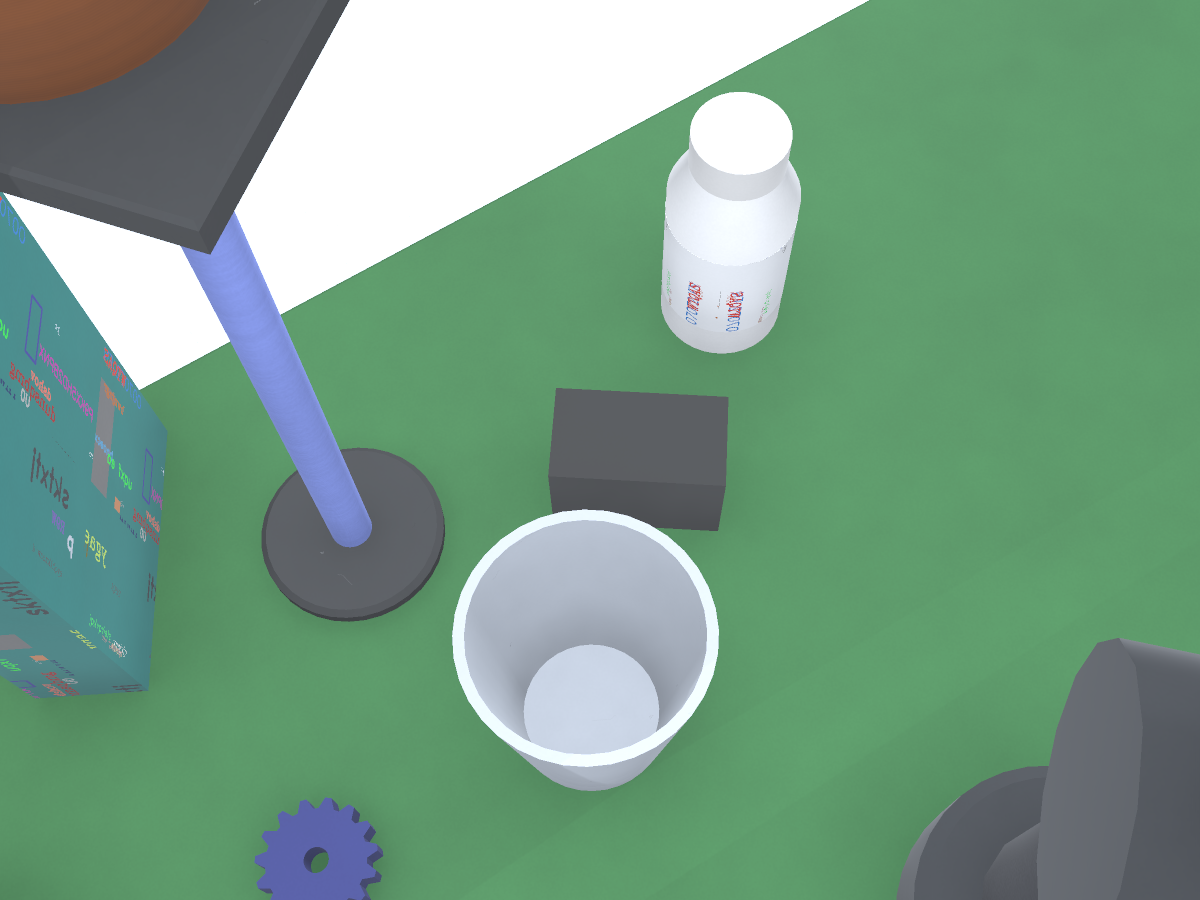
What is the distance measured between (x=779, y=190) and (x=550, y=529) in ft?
0.42

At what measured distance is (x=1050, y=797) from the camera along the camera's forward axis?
28.2cm

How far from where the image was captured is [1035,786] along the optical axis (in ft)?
1.25

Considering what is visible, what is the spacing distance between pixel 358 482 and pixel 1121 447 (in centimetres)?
25.5

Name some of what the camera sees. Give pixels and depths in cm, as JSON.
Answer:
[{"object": "block", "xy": [640, 456], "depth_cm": 42.2}, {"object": "gear", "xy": [313, 841], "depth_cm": 40.1}]

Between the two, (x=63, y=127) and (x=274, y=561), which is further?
(x=274, y=561)

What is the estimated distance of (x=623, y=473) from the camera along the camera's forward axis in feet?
1.38

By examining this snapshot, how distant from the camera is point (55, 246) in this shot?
1.33 m

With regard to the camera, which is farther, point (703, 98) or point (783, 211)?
point (703, 98)

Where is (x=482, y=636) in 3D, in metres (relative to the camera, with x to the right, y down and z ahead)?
(-0.032, 0.050, 0.371)

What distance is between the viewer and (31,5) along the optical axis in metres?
0.18

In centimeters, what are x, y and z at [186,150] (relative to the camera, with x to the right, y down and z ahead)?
(-6.0, -4.4, 20.0)

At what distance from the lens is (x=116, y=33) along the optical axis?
198 millimetres

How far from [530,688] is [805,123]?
241 mm

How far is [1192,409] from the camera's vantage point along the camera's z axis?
1.535 feet

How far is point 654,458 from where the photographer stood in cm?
42.2

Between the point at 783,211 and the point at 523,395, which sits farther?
the point at 523,395
